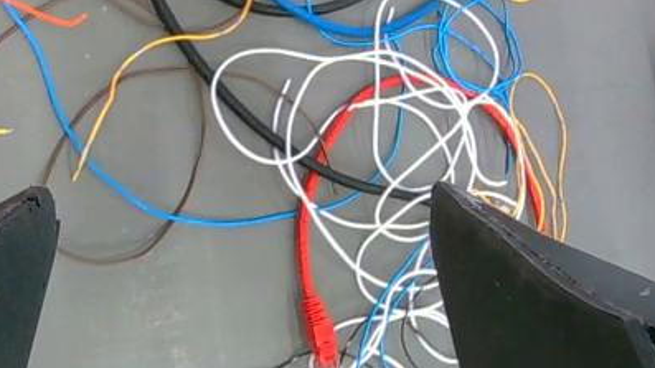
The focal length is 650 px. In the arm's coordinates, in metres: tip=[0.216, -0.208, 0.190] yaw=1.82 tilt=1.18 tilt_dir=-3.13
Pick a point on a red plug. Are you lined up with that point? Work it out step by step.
Red plug: pixel (314, 324)
Going straight down, the gripper lands at: (59, 242)
Offset right in the picture ≈ 0.133 m
Offset up in the picture ≈ -0.039 m
Picture right, in the arm's axes = (cos(yaw), sin(yaw)) = (cos(1.82), sin(1.82)) = (-0.247, 0.969)
Picture up, in the arm's axes = (-sin(yaw), cos(yaw)) = (-0.969, -0.247)
Move = offset right × picture right + offset up × picture up = 0.133 × (-0.247, 0.969) + (-0.039) × (-0.969, -0.247) = (0.005, 0.139) m
New position = tip + move = (0.216, -0.208) + (0.005, 0.139) = (0.221, -0.069) m
Length of the move = √(0.005² + 0.139²) = 0.139 m
Lined up (within 0.02 m)? 0.139 ≥ 0.02, so no
